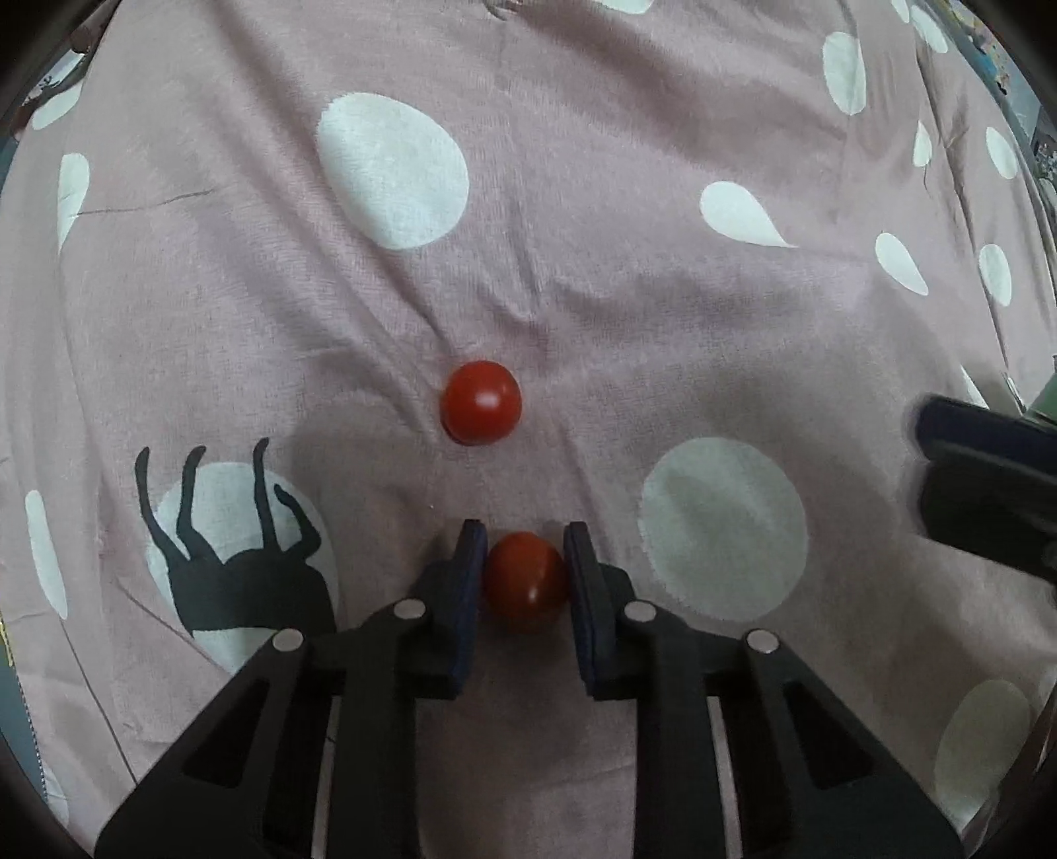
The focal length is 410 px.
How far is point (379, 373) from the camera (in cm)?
12.4
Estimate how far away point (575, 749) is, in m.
0.092
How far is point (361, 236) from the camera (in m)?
0.122
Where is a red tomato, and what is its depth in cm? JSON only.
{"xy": [482, 395], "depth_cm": 13.8}
